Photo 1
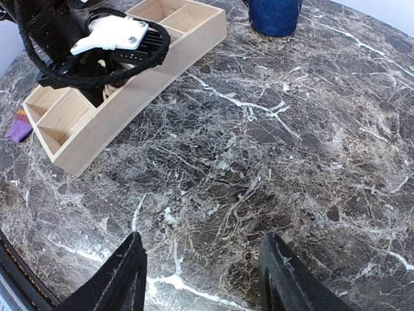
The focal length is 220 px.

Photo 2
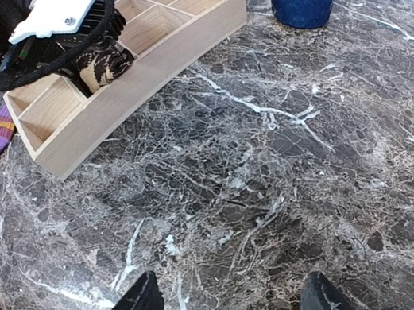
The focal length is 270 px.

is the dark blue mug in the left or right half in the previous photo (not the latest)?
right
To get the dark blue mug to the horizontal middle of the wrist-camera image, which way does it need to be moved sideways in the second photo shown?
left
